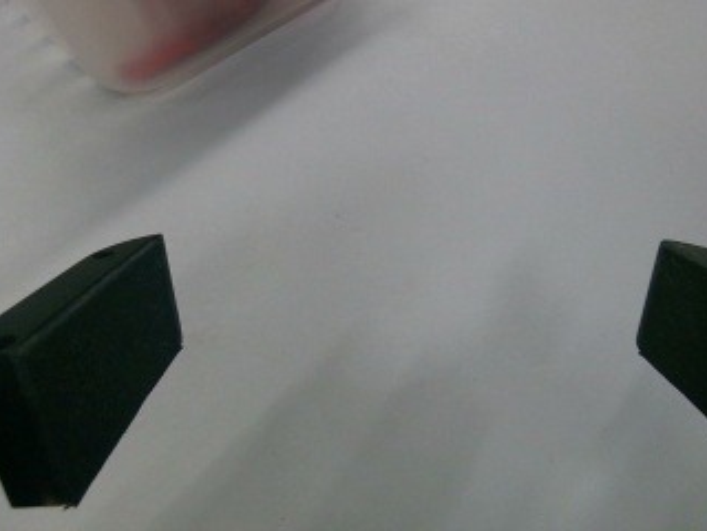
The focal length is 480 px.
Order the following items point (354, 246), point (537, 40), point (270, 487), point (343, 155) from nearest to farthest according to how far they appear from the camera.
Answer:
point (270, 487) < point (354, 246) < point (343, 155) < point (537, 40)

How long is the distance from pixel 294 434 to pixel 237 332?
1.41 inches

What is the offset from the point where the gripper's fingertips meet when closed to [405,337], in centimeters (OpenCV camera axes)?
(0.0, 1.9, 2.9)

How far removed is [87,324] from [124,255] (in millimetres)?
16

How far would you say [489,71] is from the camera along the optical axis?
0.642 ft

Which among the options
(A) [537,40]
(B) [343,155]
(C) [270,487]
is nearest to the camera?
(C) [270,487]

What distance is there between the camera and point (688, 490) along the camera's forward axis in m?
0.113

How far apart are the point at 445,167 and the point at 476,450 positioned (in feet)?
0.316

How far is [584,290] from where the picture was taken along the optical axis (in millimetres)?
143

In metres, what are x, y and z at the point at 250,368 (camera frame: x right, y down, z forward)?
(-0.029, 0.030, 0.140)

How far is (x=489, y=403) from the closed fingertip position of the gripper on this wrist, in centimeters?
4.5

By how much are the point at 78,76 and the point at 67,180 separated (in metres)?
0.062

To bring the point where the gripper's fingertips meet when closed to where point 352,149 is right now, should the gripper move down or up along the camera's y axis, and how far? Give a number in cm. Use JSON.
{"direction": "up", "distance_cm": 4.5}

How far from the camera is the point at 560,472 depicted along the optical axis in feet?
0.388

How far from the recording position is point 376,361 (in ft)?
0.451

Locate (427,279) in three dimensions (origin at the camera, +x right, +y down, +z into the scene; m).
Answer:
(0.023, 0.004, 0.149)

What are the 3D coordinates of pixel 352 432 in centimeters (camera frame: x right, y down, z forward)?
(0.0, 4.5, 12.8)

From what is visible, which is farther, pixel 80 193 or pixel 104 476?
pixel 80 193

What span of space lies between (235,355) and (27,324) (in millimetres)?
81

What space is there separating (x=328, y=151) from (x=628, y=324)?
11.6 cm

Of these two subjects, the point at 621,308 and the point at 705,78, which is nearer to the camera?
the point at 621,308

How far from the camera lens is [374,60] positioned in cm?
20.5

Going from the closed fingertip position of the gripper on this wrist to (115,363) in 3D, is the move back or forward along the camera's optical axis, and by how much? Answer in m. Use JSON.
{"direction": "back", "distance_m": 0.036}

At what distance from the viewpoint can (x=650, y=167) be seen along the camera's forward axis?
0.164 metres

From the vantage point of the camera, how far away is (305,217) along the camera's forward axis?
0.165 meters

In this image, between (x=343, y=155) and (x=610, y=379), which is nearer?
(x=610, y=379)

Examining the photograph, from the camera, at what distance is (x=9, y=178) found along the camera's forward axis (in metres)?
0.187
